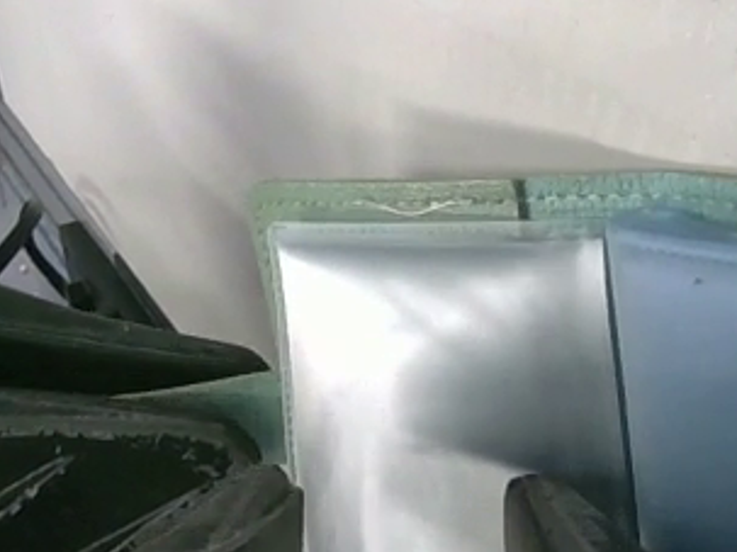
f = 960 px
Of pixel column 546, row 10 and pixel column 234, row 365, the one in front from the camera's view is pixel column 546, row 10.
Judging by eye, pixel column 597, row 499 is 14.0 cm from the camera.
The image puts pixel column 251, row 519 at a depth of 11.7 cm.
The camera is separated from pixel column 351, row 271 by 15.4 cm.
